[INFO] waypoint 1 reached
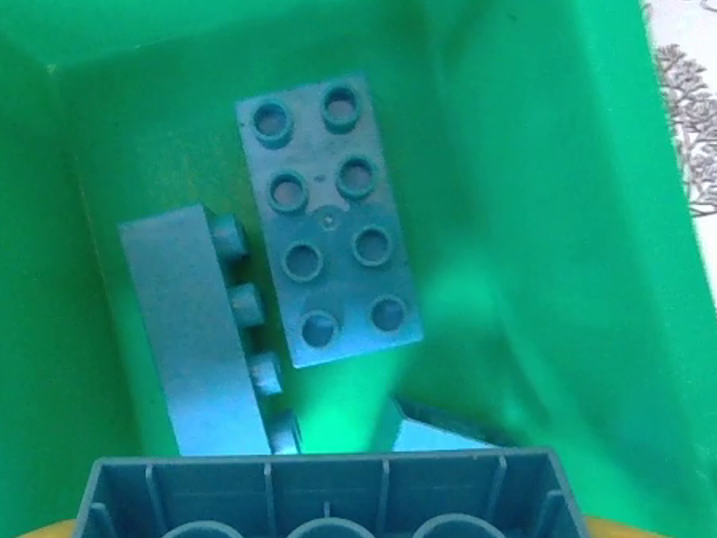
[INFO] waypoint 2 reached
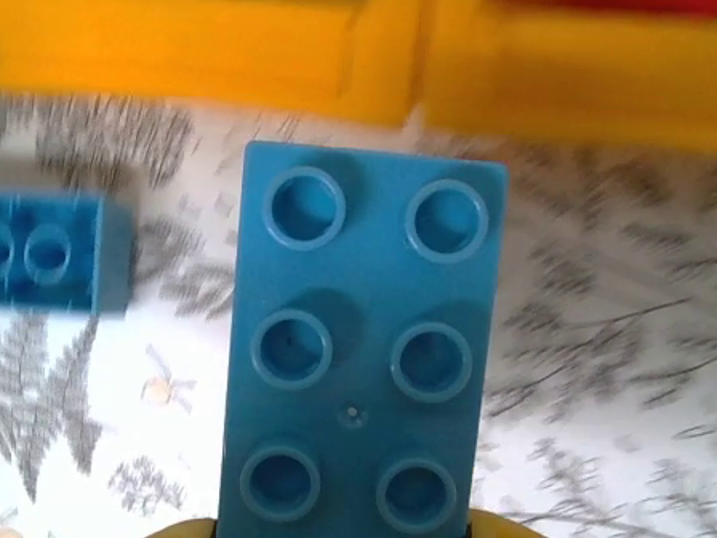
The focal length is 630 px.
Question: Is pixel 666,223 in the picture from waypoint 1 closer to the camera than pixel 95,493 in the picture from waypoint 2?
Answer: Yes

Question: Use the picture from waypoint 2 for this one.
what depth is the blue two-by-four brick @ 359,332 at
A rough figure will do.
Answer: About 7 centimeters

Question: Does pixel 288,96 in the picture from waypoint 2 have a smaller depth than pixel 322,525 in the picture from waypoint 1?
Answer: No

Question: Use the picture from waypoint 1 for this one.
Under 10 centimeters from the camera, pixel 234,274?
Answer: No

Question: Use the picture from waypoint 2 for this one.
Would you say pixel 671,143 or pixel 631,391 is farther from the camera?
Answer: Pixel 631,391

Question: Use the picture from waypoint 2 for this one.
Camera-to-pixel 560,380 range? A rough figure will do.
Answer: About 17 centimeters

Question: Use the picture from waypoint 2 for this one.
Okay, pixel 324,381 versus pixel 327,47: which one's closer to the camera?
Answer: Pixel 324,381

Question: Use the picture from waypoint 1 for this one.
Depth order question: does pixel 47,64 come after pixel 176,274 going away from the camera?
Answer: Yes

